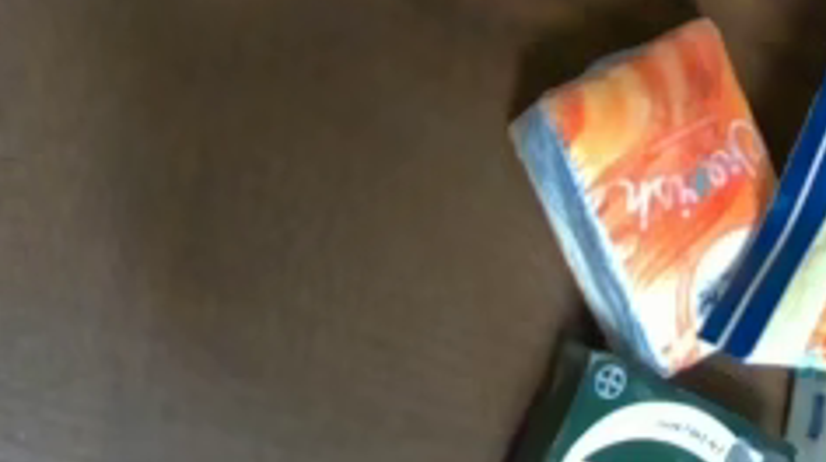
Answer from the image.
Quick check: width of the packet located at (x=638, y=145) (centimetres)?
Probably around 5.3 cm.
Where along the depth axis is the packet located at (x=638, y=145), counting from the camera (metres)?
Roughly 0.265 m.
